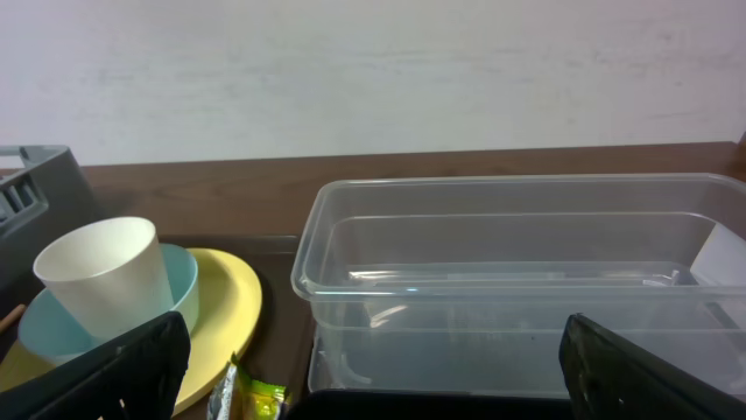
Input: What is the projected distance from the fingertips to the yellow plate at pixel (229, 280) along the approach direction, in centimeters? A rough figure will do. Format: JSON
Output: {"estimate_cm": 22}
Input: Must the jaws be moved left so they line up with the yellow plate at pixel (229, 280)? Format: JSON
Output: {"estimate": true}
